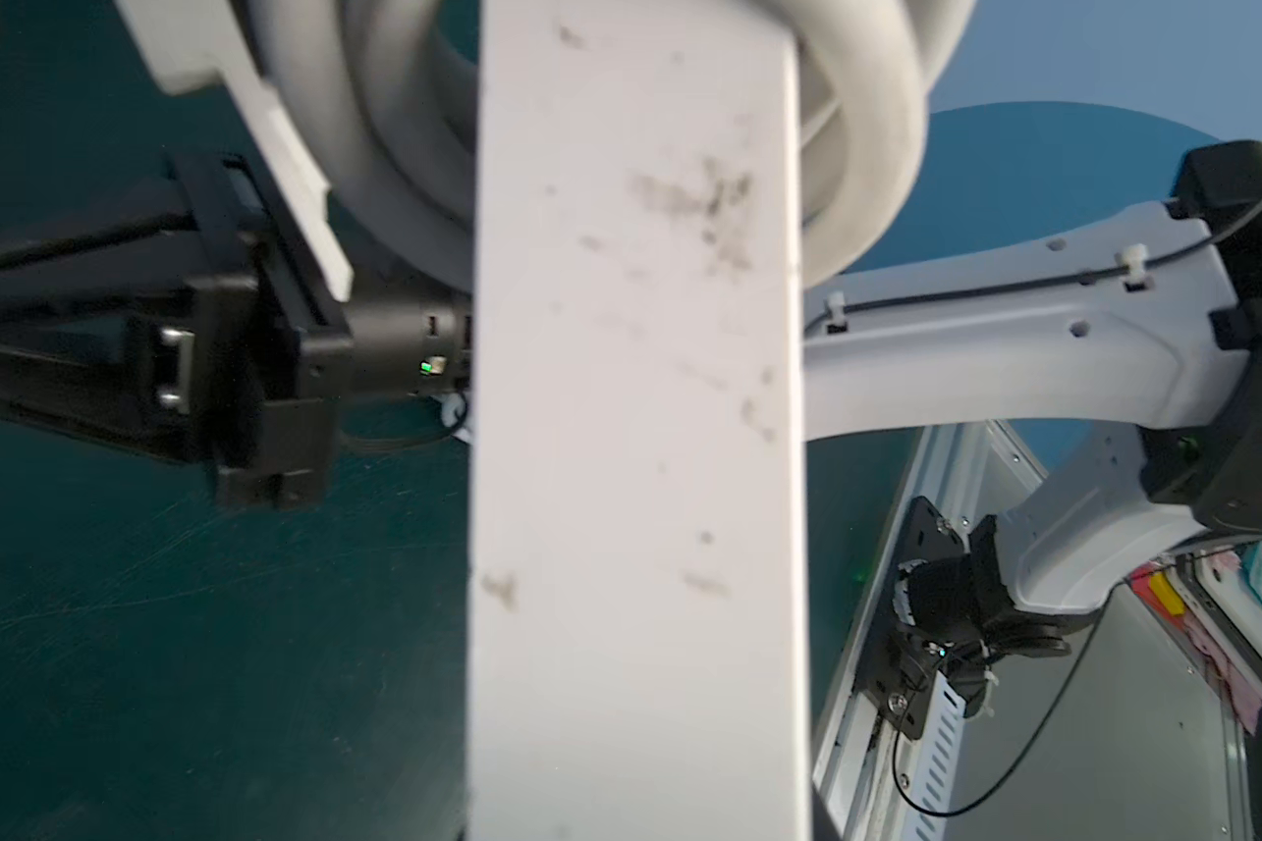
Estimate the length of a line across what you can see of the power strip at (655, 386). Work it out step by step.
Real size ≈ 2.6 cm
Edges: (473, 386), (802, 386)
Size in the image = 802 - 473 = 329 px
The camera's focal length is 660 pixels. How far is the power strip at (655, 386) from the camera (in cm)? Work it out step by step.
Depth = focal length · real size / size in the image = 660 · 2.6 / 329 = 5.2 cm
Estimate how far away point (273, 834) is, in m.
0.288
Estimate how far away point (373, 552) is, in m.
0.351
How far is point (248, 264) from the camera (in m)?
0.170
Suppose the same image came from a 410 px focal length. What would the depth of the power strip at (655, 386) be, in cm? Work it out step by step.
Depth = focal length · real size / size in the image = 410 · 2.6 / 329 = 3.2 cm
